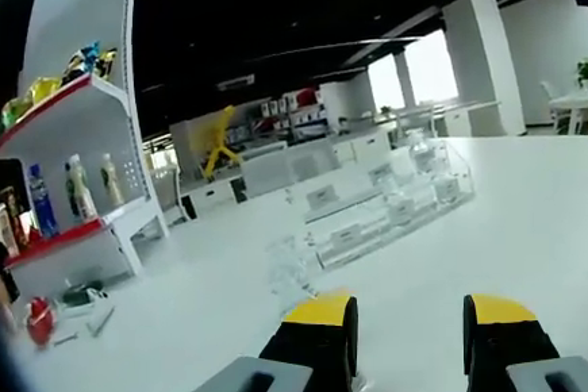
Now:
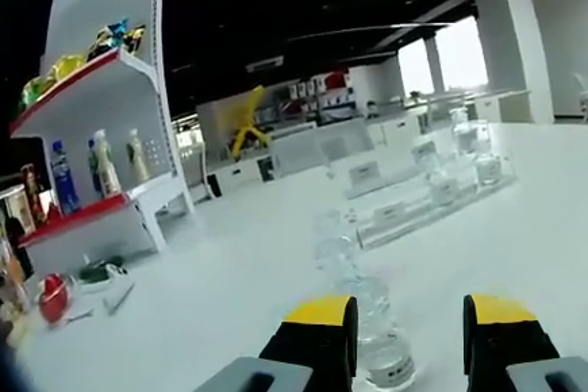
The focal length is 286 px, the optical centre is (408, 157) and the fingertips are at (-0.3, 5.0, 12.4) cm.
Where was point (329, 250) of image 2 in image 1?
[282, 275]
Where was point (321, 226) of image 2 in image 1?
[277, 251]
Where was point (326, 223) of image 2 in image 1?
[282, 248]
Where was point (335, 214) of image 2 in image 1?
[290, 239]
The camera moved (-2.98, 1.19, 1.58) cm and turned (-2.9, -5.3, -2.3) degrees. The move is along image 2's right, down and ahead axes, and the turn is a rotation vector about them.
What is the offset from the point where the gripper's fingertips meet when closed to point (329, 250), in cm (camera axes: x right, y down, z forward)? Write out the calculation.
Same point in image 1: (282, 275)
Lens distortion: too large to triangulate
Depth by eye: about 24.0 cm
Right of the camera: about -7.2 cm
Down from the camera: about 8.4 cm
Offset = (right, down, depth) - fingertips = (-7.2, 8.4, 24.0) - (-0.3, 5.0, 12.4) = (-6.9, 3.4, 11.6) cm
Between the fingers? no
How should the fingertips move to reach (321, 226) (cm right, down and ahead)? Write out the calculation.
Same point in image 1: (277, 251)
Lens distortion: too large to triangulate
Depth by eye: about 31.0 cm
Right of the camera: about -10.1 cm
Down from the camera: about 7.9 cm
Offset = (right, down, depth) - fingertips = (-10.1, 7.9, 31.0) - (-0.3, 5.0, 12.4) = (-9.8, 2.9, 18.6) cm
Between the fingers? no
